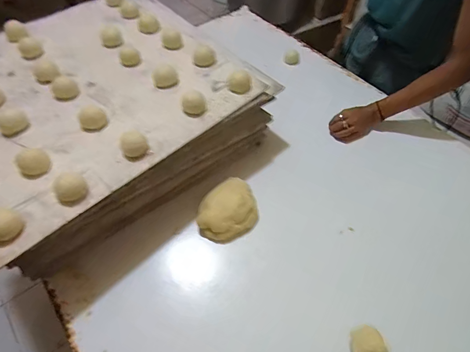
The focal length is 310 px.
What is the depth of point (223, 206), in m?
0.624
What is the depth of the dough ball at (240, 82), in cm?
65.8
